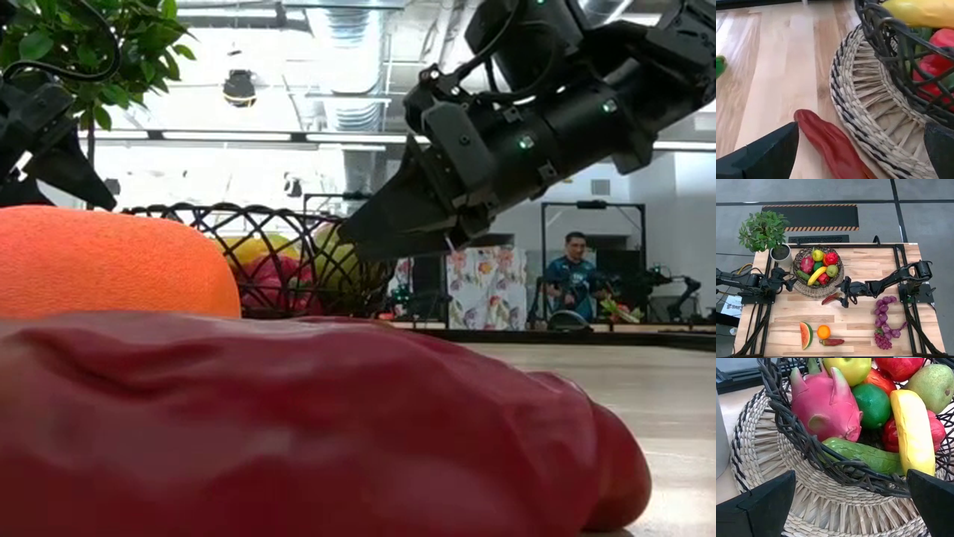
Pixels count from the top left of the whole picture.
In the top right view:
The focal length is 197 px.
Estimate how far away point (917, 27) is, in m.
0.202
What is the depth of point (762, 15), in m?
0.404
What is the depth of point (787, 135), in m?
0.089
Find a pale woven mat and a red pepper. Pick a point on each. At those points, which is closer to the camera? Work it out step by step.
Pale woven mat: at (890, 129), depth ≈ 20.5 cm
Red pepper: at (841, 159), depth ≈ 16.2 cm
Depths: 16.2 < 20.5
Closer to the camera: red pepper
